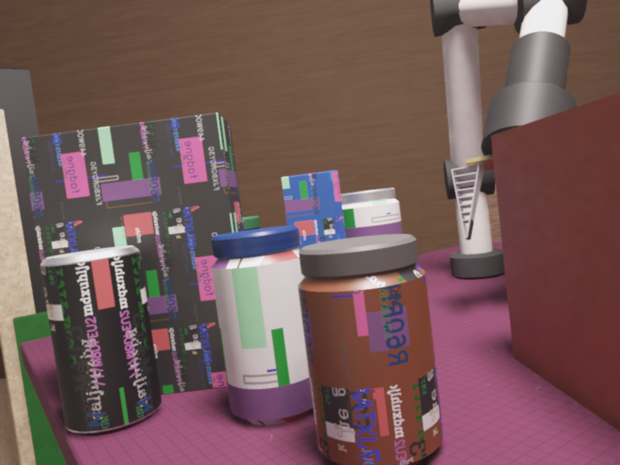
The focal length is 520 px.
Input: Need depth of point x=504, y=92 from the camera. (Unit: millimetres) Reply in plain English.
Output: I'd estimate 508 mm.
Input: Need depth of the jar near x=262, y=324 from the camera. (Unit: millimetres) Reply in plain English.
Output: I'd estimate 323 mm.
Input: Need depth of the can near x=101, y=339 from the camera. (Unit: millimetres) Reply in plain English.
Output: I'd estimate 345 mm.
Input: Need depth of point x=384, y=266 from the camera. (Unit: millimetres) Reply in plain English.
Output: I'd estimate 251 mm.
